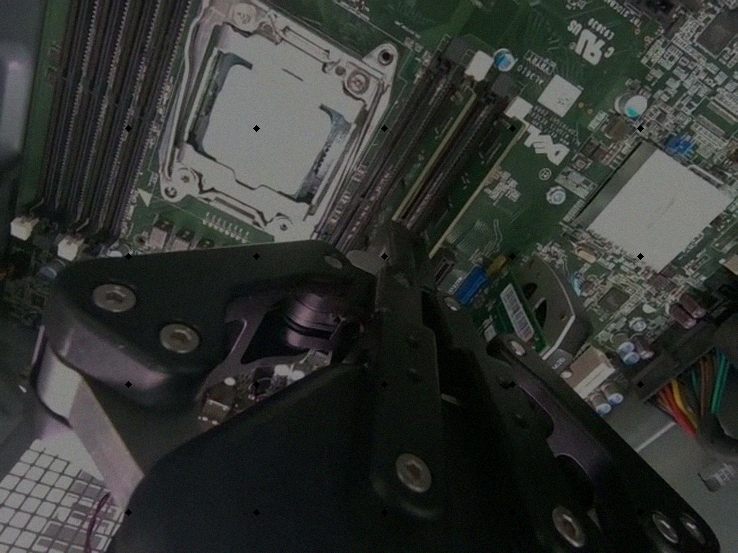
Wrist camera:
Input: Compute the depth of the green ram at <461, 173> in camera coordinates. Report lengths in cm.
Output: 18.5 cm
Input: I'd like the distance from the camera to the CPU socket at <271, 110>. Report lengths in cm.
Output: 17.7 cm
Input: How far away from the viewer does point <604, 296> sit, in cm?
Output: 22.5 cm
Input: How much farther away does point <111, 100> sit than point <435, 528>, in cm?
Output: 11.8 cm
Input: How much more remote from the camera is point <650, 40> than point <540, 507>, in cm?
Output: 10.0 cm
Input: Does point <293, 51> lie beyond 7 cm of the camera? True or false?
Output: true
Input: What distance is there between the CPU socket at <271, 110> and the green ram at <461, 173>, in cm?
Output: 7.9 cm
